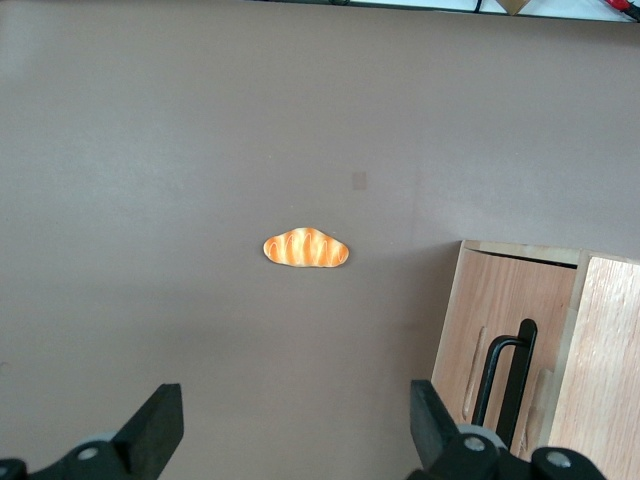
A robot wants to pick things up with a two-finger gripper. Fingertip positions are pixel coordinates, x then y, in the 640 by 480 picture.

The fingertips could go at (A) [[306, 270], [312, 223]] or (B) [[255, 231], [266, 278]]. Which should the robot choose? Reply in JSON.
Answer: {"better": "A", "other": "slips"}

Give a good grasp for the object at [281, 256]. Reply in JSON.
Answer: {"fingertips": [[306, 271], [307, 222]]}

